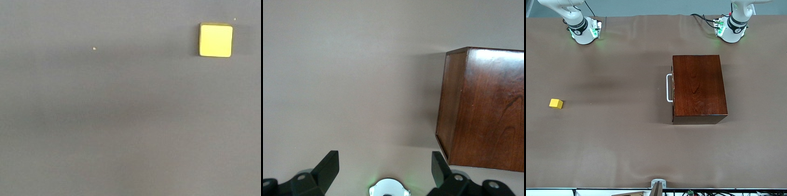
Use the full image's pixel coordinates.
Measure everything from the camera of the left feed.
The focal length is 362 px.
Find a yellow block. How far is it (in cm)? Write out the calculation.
Position in the image: (216, 39)
Edge pixels: (199, 39), (232, 41)
Apparent size = sqrt((232 - 199)^2 + (41 - 39)^2) = 33 px
True size: about 5.4 cm
Distance = focal length * true size / apparent size = 362 * 5.4 / 33 = 59.2 cm
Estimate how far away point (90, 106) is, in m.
0.658
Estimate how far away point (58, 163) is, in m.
0.689
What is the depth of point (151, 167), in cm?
68.5
